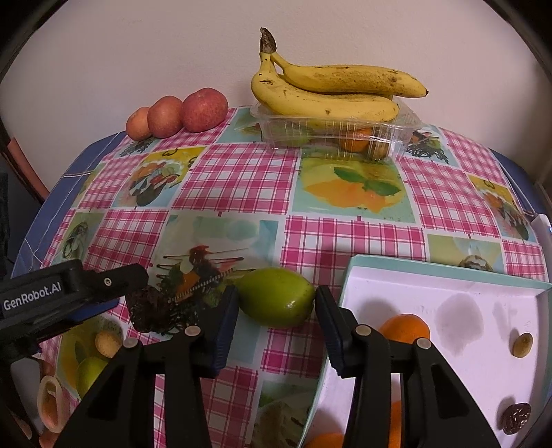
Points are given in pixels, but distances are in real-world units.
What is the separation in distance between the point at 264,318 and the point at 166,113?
1.124 ft

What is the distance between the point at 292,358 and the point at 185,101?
359mm

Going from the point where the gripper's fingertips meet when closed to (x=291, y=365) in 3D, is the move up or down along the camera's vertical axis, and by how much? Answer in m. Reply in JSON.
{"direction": "down", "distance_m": 0.048}

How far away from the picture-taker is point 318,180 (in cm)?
19.7

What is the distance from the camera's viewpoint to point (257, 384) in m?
0.115

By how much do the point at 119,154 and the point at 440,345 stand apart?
540 mm

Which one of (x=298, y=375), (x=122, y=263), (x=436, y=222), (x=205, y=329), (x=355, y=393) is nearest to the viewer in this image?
(x=355, y=393)

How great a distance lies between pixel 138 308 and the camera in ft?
0.394

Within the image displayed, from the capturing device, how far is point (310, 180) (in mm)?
197

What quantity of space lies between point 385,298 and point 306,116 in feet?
0.558

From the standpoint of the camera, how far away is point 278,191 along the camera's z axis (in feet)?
0.633

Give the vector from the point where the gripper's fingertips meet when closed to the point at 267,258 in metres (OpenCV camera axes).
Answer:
(-0.007, -0.020, 0.034)

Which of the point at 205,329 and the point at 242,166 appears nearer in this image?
the point at 205,329

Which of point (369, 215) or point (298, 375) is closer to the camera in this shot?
point (298, 375)

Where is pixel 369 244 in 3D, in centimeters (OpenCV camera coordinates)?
(7.4, 0.6, 15.4)

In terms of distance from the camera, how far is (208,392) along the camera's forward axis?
0.370ft

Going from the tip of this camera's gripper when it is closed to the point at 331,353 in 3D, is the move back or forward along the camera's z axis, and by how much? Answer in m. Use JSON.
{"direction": "back", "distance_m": 0.053}

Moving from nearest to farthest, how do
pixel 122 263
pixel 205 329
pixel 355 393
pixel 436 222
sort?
pixel 355 393, pixel 205 329, pixel 436 222, pixel 122 263

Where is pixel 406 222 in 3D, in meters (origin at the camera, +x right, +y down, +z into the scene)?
(0.114, -0.013, 0.158)

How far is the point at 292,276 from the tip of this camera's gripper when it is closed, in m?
0.021

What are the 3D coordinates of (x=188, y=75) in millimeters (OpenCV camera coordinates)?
(-163, -303, 287)

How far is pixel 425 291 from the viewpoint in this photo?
128 mm

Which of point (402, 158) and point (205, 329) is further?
point (402, 158)

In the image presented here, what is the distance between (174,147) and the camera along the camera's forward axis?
0.280 metres

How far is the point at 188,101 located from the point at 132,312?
0.984 feet

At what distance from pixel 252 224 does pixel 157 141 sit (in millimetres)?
286

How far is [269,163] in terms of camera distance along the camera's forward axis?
22.0cm
